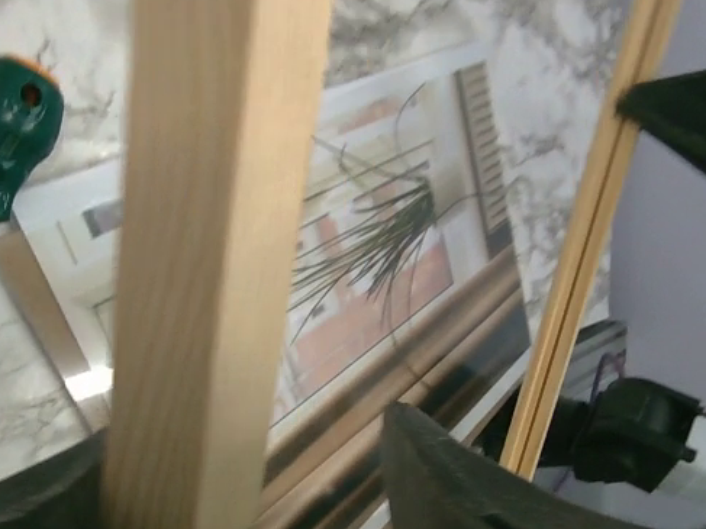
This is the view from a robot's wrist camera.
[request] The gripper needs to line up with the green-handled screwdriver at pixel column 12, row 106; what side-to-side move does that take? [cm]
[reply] Left 9.7 centimeters
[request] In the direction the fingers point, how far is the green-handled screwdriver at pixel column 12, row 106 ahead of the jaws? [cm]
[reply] 11.4 centimeters
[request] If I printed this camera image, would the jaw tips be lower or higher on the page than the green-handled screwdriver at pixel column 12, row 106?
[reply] Lower
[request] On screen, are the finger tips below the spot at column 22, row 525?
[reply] No
